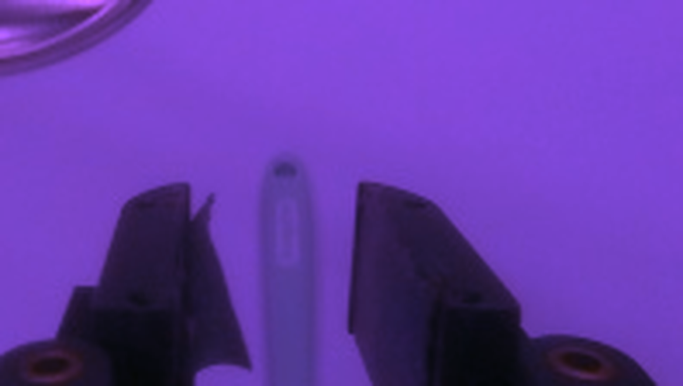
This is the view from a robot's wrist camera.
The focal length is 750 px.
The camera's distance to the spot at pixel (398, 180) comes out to 264 mm.
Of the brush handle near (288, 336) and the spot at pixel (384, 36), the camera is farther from the spot at pixel (384, 36).
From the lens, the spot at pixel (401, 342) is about 85 mm away.
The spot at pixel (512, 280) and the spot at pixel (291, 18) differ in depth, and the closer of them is the spot at pixel (512, 280).
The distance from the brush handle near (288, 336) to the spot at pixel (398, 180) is 70 mm.
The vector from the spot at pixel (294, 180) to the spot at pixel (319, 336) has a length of 55 mm.
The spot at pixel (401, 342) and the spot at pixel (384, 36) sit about 232 mm from each other.
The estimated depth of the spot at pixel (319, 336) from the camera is 230 mm.
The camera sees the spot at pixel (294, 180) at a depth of 256 mm.
